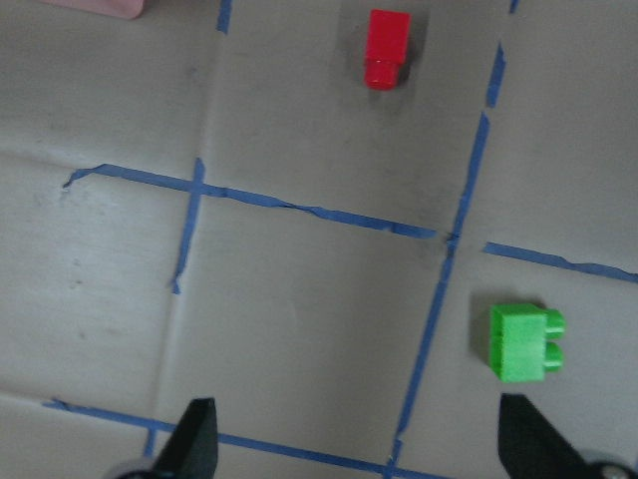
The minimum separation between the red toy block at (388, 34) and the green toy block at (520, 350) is 21.1 cm.
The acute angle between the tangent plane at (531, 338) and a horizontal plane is 2 deg.
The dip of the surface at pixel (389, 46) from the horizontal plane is 3 deg.
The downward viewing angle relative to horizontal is 80 deg.
